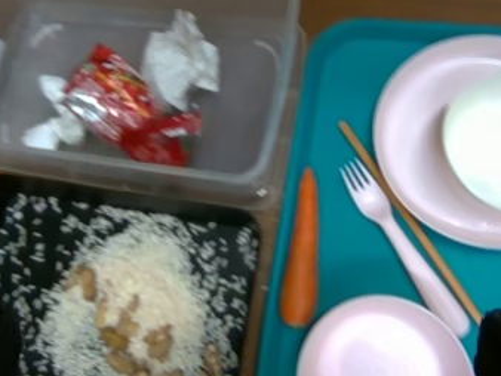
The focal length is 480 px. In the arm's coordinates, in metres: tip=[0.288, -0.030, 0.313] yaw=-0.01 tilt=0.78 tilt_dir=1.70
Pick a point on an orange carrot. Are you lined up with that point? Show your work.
Orange carrot: at (300, 283)
Spot straight below the gripper: (299, 320)
Offset right in the picture ≈ 0.001 m
Offset up in the picture ≈ 0.027 m
Picture right, in the arm's axes = (cos(yaw), sin(yaw)) = (cos(-0.01), sin(-0.01)) = (1.000, -0.010)
Picture up, in the arm's axes = (-sin(yaw), cos(yaw)) = (0.010, 1.000)
Move = offset right * picture right + offset up * picture up = 0.001 * (1.000, -0.010) + 0.027 * (0.010, 1.000) = (0.001, 0.027) m
Goal = tip + move = (0.288, -0.030) + (0.001, 0.027) = (0.289, -0.003) m
Length of the move = sqrt(0.001^2 + 0.027^2) = 0.027 m
Lined up (within 0.02 m)? 0.027 >= 0.02, so no
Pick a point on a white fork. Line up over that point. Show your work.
White fork: at (365, 191)
Spot straight below the gripper: (299, 320)
Offset right in the picture ≈ 0.057 m
Offset up in the picture ≈ 0.105 m
Picture right, in the arm's axes = (cos(yaw), sin(yaw)) = (cos(-0.01), sin(-0.01)) = (1.000, -0.010)
Picture up, in the arm's axes = (-sin(yaw), cos(yaw)) = (0.010, 1.000)
Move = offset right * picture right + offset up * picture up = 0.057 * (1.000, -0.010) + 0.105 * (0.010, 1.000) = (0.058, 0.104) m
Goal = tip + move = (0.288, -0.030) + (0.058, 0.104) = (0.346, 0.074) m
Length of the move = sqrt(0.058^2 + 0.104^2) = 0.119 m
Lined up already (within 0.02 m)? 0.119 >= 0.02, so no
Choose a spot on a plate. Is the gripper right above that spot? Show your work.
Plate: at (458, 61)
Spot straight below the gripper: (299, 320)
Offset right in the picture ≈ 0.146 m
Offset up in the picture ≈ 0.220 m
Picture right, in the arm's axes = (cos(yaw), sin(yaw)) = (cos(-0.01), sin(-0.01)) = (1.000, -0.010)
Picture up, in the arm's axes = (-sin(yaw), cos(yaw)) = (0.010, 1.000)
Move = offset right * picture right + offset up * picture up = 0.146 * (1.000, -0.010) + 0.220 * (0.010, 1.000) = (0.148, 0.219) m
Goal = tip + move = (0.288, -0.030) + (0.148, 0.219) = (0.436, 0.189) m
Length of the move = sqrt(0.148^2 + 0.219^2) = 0.264 m
Lined up (within 0.02 m)? 0.264 >= 0.02, so no
